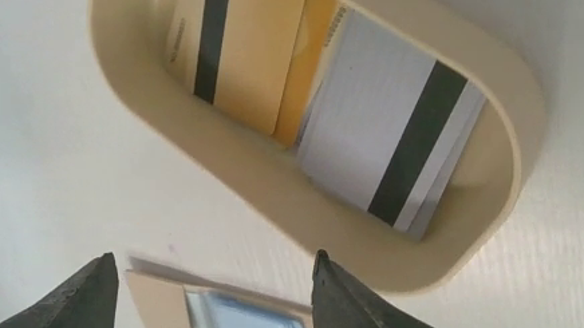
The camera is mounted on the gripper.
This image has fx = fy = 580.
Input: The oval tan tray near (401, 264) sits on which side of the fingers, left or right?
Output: right
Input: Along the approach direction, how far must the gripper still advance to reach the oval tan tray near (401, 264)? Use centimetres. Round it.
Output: 4
